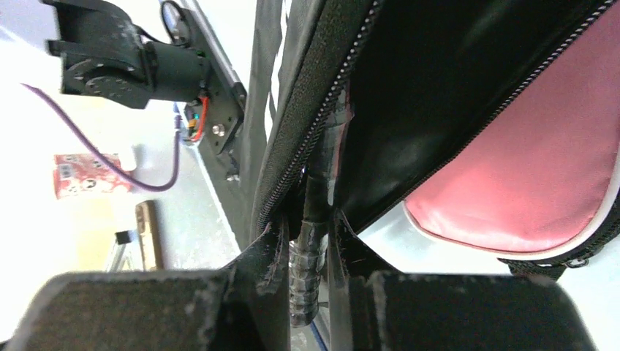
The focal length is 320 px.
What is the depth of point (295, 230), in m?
0.120
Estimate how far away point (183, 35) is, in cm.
40.9
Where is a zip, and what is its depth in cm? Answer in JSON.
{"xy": [289, 178], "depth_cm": 9.6}
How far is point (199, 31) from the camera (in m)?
0.382
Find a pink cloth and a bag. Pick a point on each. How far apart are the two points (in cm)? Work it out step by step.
Pink cloth: pixel (511, 200), depth ≈ 13.9 cm
Bag: pixel (483, 131), depth ≈ 14.5 cm
Gap across the image ≈ 3.3 cm
Depth gap = 14.5 - 13.9 = 0.6 cm
Straight-line distance = √(gap across the image² + depth gap²) = √(3.3² + 0.6²) = 3.4 cm
